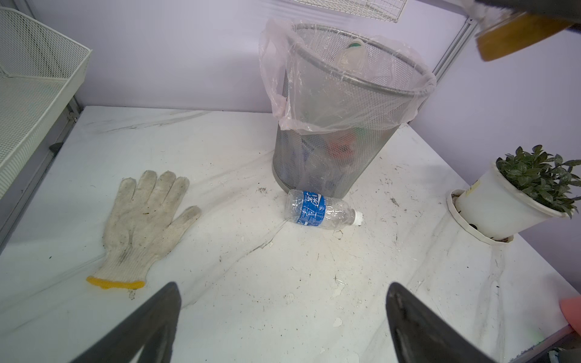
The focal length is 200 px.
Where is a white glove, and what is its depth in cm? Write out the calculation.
Pixel: (142, 235)
Opposite edges: (128, 288), (170, 171)
Apparent size = sqrt((170 - 128)^2 + (288 - 171)^2) = 124 px
True size: about 21.9 cm
Depth = focal length * true size / apparent size = 200 * 21.9 / 124 = 35.3 cm
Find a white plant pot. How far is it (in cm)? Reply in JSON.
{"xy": [493, 206], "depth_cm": 48.7}
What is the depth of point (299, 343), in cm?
30.4
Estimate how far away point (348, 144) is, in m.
0.341
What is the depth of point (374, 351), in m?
0.318
